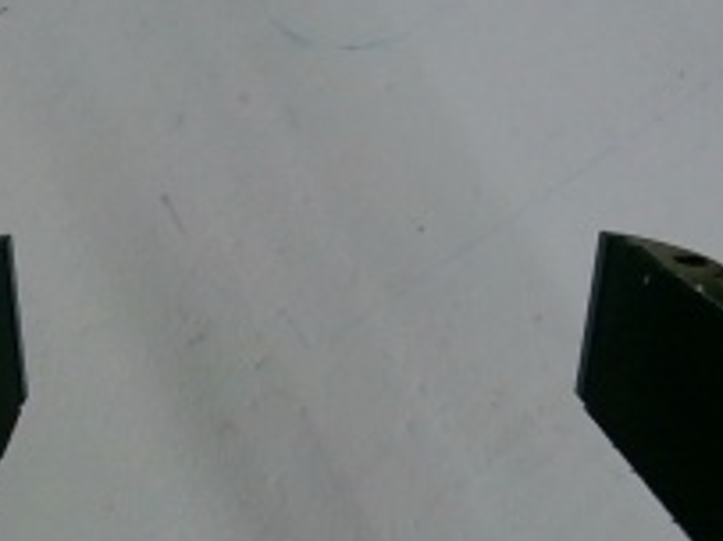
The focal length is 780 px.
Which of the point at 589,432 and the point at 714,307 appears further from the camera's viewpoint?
the point at 589,432

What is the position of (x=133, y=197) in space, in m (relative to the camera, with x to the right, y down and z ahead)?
(-0.071, -0.023, 0.234)

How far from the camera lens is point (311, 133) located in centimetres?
25.2

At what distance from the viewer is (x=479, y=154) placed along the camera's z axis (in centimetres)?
26.4

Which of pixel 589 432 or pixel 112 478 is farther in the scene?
pixel 589 432

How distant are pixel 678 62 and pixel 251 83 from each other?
0.493ft

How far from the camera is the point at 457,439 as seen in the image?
0.799 ft

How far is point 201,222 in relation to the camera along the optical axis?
0.779 ft

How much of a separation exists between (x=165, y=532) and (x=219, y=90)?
0.14 meters

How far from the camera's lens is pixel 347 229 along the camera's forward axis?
0.814ft

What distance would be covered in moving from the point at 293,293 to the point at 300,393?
0.099 ft

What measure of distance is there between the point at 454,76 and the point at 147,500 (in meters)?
0.17

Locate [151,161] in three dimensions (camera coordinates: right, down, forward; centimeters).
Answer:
(-6.6, -3.4, 23.7)

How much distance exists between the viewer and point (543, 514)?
0.805 feet

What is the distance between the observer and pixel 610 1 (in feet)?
0.95

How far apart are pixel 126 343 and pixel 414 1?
0.15 m

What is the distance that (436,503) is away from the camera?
0.782 ft

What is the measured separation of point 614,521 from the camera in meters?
0.25

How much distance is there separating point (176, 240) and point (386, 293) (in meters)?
0.07

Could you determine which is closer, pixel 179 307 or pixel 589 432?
pixel 179 307

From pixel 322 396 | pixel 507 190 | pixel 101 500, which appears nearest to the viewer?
pixel 101 500

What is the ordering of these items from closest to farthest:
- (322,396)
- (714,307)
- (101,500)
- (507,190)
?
(714,307), (101,500), (322,396), (507,190)

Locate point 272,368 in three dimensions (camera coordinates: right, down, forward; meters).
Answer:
(-0.027, 0.029, 0.234)
